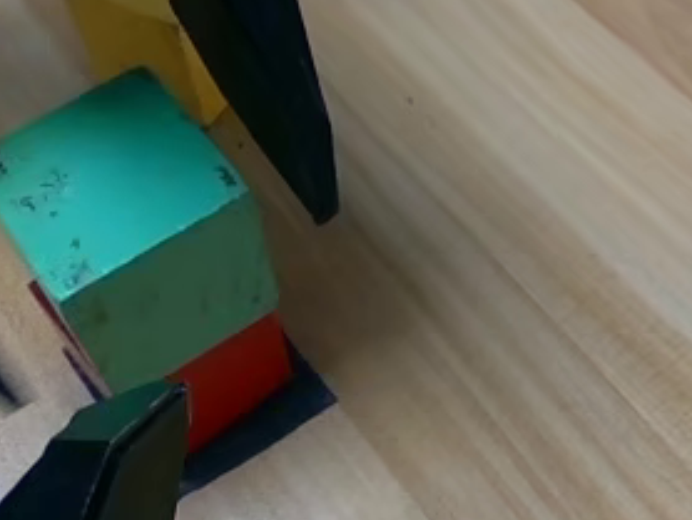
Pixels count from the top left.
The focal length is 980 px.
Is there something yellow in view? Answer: Yes, a yellow object is partly visible near the top left.
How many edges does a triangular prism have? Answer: A triangular prism has nine edges.
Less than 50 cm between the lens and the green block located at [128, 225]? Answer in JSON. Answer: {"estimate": true}
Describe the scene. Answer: A worn green block sits on top of a red block, with a dark flat piece beneath them, on a light wooden surface. Two dark gripper fingers reach in near the stack, and a yellow object is partly visible behind it.
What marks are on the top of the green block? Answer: Dark scuffs and specks
